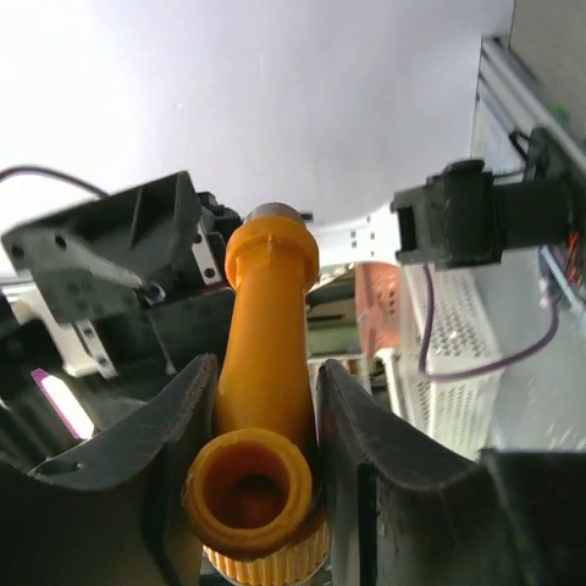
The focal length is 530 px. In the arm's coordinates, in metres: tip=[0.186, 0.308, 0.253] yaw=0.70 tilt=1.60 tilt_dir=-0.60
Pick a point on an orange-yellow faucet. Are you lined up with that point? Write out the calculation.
Orange-yellow faucet: pixel (255, 515)
Where the gripper would land, going straight down: right of the image
Gap right in the image: about -0.046 m
Gap up in the image: about 0.041 m
Image right, in the arm's axes = (cos(yaw), sin(yaw)) = (cos(0.70), sin(0.70)) = (0.765, 0.644)
Image up, in the arm's axes = (-sin(yaw), cos(yaw)) = (-0.644, 0.765)
Move = gap right * image right + gap up * image up = -0.046 * (0.765, 0.644) + 0.041 * (-0.644, 0.765) = (-0.062, 0.002) m
New position = tip + move = (0.186, 0.308) + (-0.062, 0.002) = (0.124, 0.310) m
Length of the move = sqrt((-0.062)^2 + 0.002^2) = 0.062 m
Lined up (within 0.02 m)? 0.062 >= 0.02, so no
